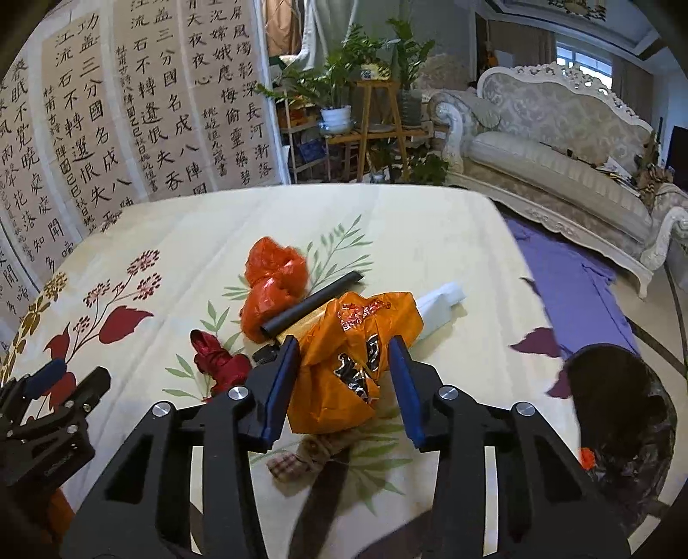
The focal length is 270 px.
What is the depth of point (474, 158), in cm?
136.4
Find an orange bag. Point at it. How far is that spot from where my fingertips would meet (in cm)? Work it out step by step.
Where the fingertips would meet: pixel (347, 351), depth ~ 12.9 cm
Orange bag: pixel (335, 394), depth ~ 10.6 cm
Forward = object depth - fingertip depth = 10.6 - 12.9 = -2.3 cm
Right of the fingertips ~ -0.5 cm
Down from the fingertips ~ 1.4 cm
Straight-line distance = sqrt(forward**2 + right**2 + down**2) = sqrt((-2.3)**2 + (-0.5)**2 + 1.4**2) = 2.7 cm
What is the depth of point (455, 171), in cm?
150.6
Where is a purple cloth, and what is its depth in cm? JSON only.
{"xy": [572, 282], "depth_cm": 96.7}
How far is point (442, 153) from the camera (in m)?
1.507
